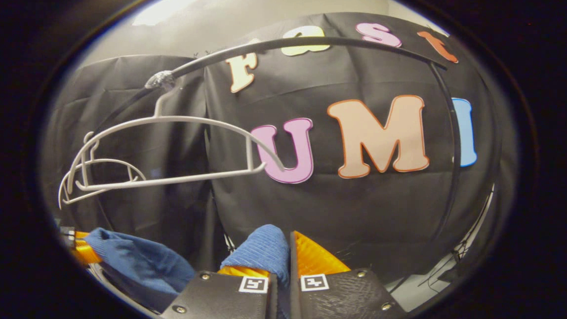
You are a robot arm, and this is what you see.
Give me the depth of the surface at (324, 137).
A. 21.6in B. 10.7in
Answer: A. 21.6in
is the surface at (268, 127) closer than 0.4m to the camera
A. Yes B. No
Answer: B. No
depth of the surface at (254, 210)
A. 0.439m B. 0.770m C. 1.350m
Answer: B. 0.770m
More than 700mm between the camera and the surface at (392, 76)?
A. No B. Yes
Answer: A. No
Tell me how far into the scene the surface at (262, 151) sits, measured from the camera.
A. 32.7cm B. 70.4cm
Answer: B. 70.4cm
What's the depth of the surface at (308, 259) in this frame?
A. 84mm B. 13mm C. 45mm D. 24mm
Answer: A. 84mm
